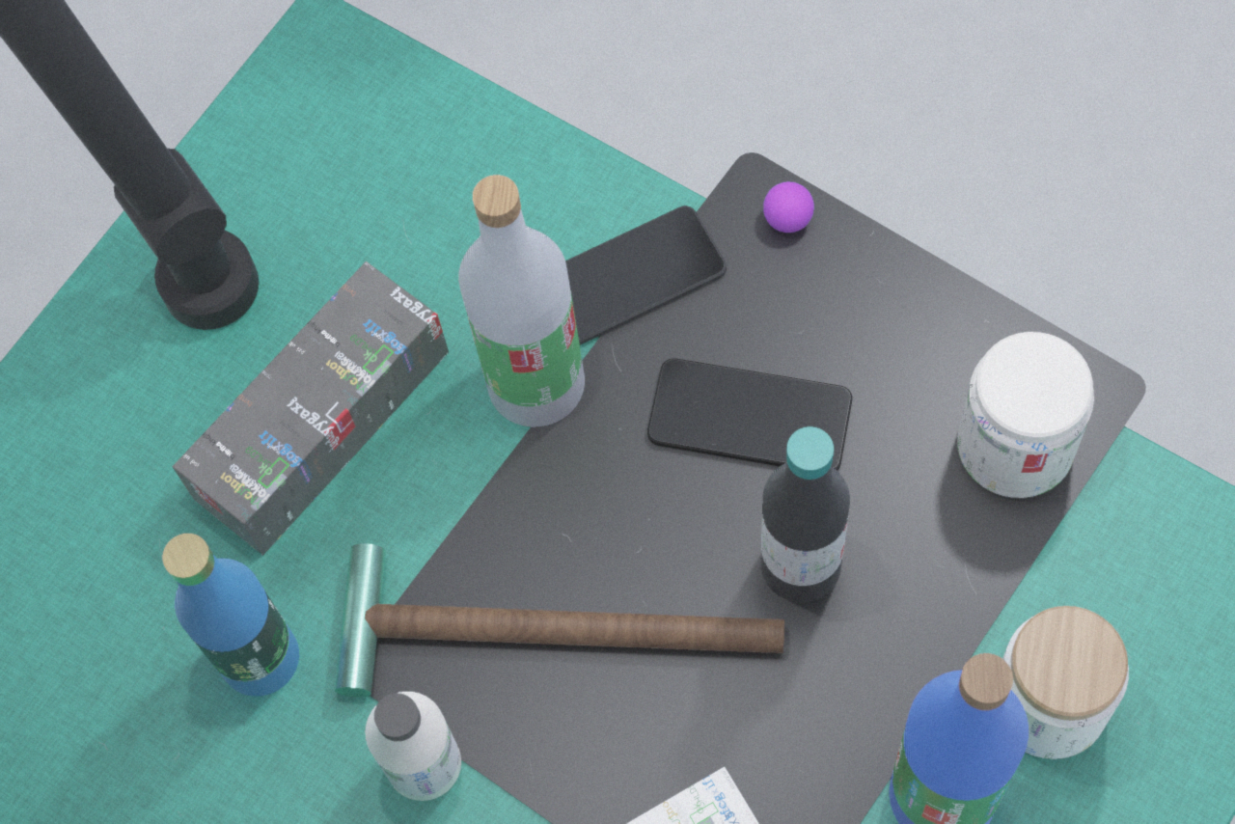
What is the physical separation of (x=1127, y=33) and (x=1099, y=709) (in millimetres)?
1395

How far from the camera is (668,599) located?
1597mm

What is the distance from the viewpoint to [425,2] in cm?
269.9

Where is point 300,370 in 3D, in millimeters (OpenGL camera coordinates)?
(-238, 31, -1611)

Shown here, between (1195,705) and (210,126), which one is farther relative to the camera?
(210,126)

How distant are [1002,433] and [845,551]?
15.9cm

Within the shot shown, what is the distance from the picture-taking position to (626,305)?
66.31 inches

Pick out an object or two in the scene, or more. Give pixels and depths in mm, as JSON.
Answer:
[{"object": "hammer", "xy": [518, 626], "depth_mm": 1569}]

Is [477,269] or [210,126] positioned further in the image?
[210,126]

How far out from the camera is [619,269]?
169.7cm

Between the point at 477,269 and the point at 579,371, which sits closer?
the point at 477,269

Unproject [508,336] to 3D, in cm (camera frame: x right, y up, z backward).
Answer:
(-7.6, 5.3, -150.5)

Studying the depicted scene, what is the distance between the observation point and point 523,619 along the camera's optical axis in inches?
61.82

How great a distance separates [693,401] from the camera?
164.9 cm

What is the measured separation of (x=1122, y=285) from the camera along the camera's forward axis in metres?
2.496

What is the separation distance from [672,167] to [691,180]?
0.095ft

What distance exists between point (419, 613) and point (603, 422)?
210 mm

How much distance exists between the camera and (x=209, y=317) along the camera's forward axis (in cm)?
168.4
